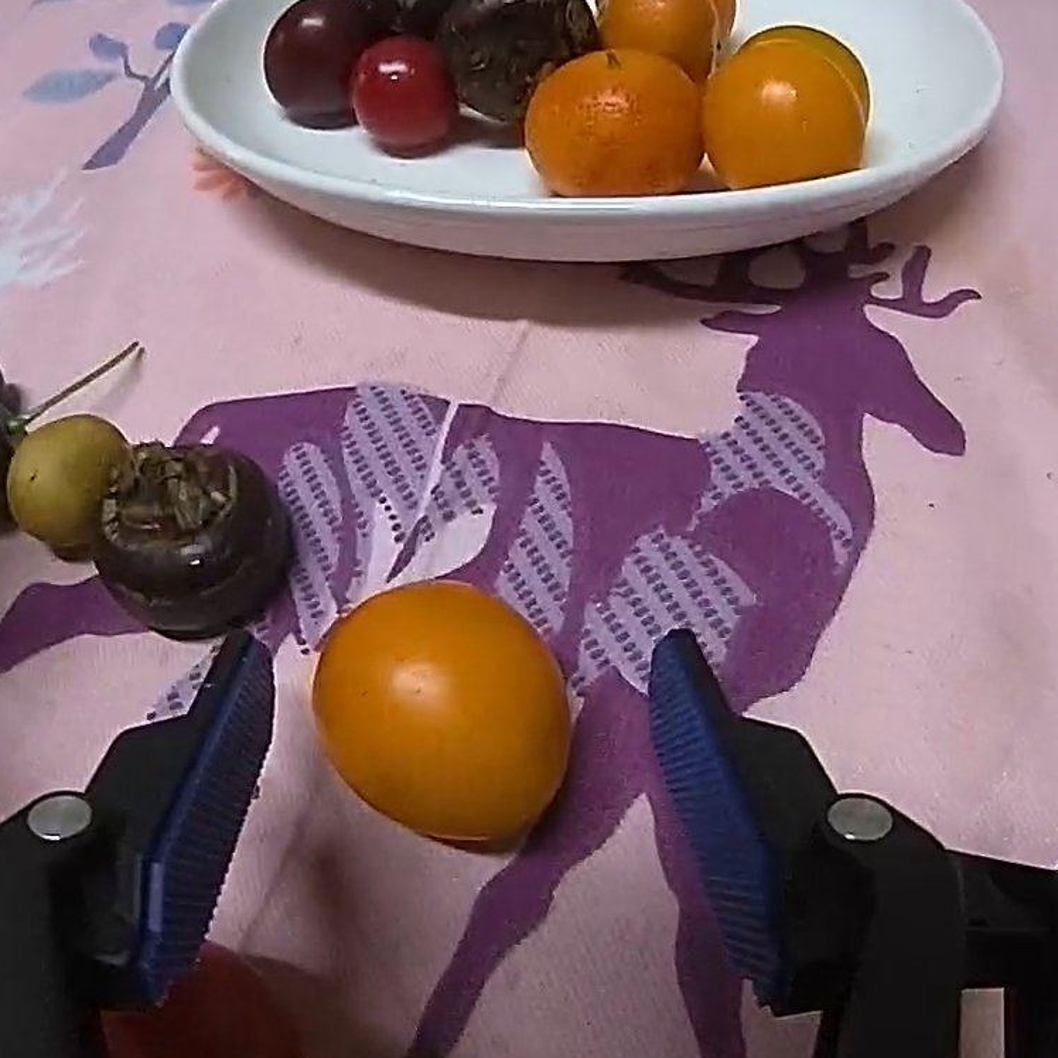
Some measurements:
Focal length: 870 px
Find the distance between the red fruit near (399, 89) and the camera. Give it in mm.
223 mm

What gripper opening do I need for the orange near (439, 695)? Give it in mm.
36 mm

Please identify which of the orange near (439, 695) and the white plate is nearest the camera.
the orange

